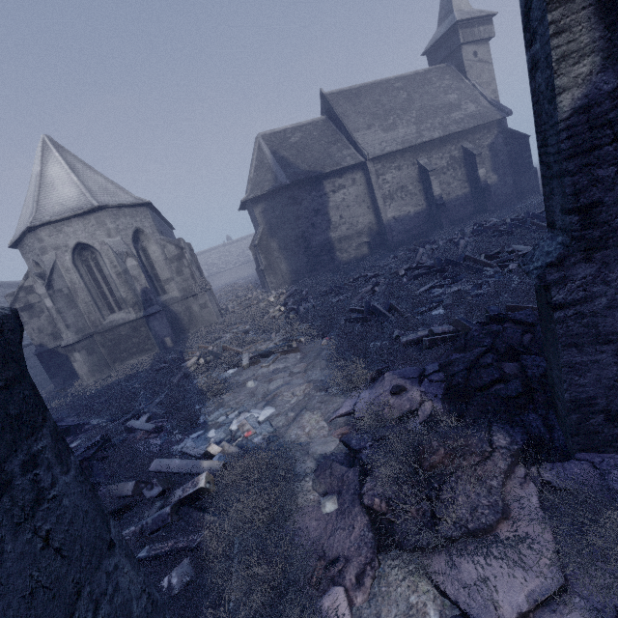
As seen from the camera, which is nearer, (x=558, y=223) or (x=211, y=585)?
(x=558, y=223)

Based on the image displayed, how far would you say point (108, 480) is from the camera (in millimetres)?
5180

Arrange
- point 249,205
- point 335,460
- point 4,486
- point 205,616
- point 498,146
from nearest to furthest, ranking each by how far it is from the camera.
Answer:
point 4,486 → point 205,616 → point 335,460 → point 249,205 → point 498,146

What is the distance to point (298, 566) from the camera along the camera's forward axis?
290 centimetres

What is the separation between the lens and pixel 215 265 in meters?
71.4

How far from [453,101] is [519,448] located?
3062 cm

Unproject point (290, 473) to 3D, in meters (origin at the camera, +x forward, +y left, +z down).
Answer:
(4.34, 0.26, 2.31)

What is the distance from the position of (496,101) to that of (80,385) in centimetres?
3506

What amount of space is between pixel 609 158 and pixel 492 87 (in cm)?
3447

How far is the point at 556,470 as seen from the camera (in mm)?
2771

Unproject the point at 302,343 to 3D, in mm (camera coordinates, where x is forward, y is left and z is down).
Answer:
(10117, 206, 1122)

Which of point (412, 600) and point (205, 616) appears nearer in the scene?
point (412, 600)

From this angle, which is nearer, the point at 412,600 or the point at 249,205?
the point at 412,600

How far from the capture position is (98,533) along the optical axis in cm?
183

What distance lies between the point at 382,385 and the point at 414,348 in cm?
153

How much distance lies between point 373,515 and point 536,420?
1.98 metres

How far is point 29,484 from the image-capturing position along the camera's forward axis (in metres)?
1.55

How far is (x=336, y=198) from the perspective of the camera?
22.7 metres

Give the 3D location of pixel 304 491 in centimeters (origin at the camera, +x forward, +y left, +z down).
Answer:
(397, 6, 235)

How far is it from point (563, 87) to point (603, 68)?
215 mm

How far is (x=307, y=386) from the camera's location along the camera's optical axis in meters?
6.77

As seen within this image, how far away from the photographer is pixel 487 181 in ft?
79.4

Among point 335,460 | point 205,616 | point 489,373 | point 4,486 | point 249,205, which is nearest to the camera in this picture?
point 4,486
